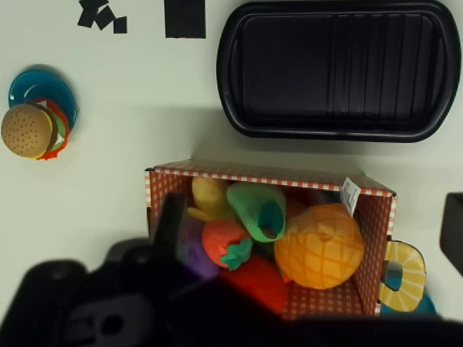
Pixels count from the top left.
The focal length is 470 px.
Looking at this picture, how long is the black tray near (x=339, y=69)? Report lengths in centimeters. 26.3 centimetres
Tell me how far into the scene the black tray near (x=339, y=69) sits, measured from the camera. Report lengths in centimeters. 53.5 centimetres
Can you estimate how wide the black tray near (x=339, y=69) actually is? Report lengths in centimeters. 15.5 centimetres
